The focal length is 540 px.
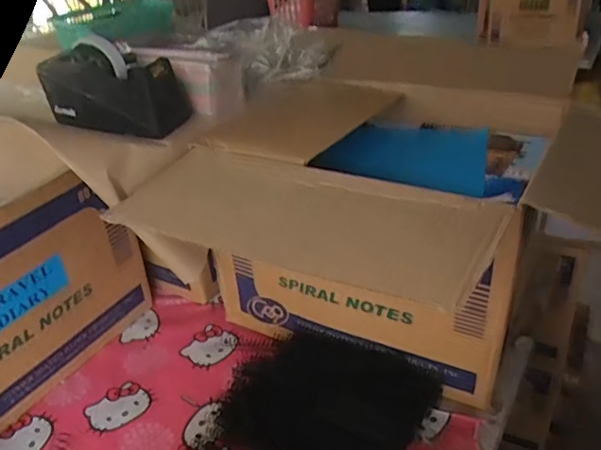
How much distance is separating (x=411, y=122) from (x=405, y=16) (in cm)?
159.2

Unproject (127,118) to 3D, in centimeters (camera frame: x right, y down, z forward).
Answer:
(-22.8, -14.0, 72.0)

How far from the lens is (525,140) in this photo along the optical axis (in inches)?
30.45

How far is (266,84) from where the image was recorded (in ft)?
2.80

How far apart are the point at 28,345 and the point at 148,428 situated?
0.19 meters

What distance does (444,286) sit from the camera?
600mm

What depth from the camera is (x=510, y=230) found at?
0.54 m

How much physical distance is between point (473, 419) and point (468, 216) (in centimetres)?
28.4

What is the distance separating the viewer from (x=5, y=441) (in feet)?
2.23

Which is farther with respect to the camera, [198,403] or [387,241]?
[198,403]

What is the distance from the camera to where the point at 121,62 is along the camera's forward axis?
28.64 inches

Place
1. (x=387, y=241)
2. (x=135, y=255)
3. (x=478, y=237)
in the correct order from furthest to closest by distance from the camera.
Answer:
(x=135, y=255)
(x=387, y=241)
(x=478, y=237)

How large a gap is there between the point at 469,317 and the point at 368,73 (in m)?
0.61

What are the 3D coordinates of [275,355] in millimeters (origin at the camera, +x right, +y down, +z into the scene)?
(-33, 174, 715)

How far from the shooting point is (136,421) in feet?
2.29

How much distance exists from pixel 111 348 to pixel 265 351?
255 millimetres

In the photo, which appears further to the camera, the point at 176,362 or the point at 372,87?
the point at 372,87

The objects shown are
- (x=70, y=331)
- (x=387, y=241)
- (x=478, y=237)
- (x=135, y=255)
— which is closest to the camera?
(x=478, y=237)

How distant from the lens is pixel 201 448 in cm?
65.6

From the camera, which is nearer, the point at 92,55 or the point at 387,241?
the point at 387,241

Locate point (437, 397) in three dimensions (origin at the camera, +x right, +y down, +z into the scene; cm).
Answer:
(17.5, 22.0, 68.4)

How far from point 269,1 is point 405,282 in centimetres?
183.3

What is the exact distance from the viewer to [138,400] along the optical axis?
2.375 ft
